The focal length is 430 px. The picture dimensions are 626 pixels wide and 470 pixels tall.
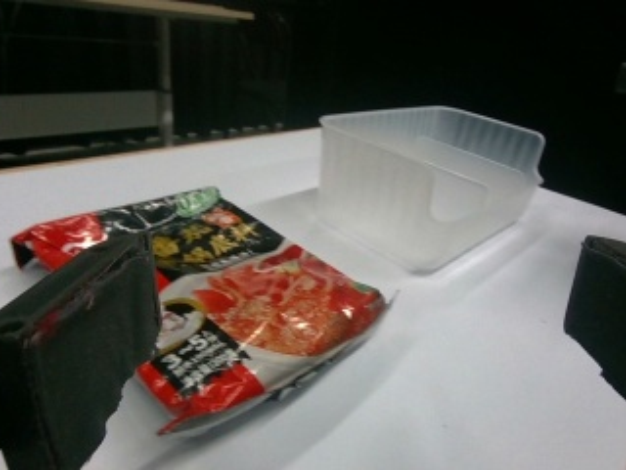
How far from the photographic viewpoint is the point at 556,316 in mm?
314

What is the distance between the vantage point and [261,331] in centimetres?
20.0

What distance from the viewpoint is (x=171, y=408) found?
16.7cm

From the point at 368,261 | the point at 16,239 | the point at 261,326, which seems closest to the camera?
the point at 261,326

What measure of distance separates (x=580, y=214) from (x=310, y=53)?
1226mm

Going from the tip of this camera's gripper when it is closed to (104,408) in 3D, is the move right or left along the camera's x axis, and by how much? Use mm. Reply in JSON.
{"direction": "left", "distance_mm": 47}

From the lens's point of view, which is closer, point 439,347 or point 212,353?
point 212,353

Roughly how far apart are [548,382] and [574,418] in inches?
0.98

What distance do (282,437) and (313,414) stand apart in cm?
2.1

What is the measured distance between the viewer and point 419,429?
8.39 inches

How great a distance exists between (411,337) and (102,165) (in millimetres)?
360

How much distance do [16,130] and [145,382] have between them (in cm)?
173.6

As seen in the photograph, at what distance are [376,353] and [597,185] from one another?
668mm

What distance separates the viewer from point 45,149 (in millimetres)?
2025

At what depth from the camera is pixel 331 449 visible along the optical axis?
197 millimetres

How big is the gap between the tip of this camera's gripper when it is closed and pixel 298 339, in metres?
0.103

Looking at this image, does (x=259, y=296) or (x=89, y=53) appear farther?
(x=89, y=53)

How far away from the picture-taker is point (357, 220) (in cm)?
36.7

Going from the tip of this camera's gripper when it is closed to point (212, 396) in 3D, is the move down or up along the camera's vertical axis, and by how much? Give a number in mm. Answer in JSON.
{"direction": "down", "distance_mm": 56}

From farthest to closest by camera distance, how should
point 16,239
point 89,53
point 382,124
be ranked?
point 89,53, point 382,124, point 16,239

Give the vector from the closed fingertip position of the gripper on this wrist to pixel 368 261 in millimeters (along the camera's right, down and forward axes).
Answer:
(34, 14, 238)

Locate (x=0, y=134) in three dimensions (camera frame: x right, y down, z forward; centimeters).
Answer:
(-109.7, -35.4, 150.9)

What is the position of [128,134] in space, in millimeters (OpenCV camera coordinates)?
(-962, -525, 2229)

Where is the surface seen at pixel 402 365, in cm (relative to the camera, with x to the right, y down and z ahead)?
(5.3, 7.7, 25.1)

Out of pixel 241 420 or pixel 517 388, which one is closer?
pixel 241 420

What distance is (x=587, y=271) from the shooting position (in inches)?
3.30

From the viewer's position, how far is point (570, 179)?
30.10 inches
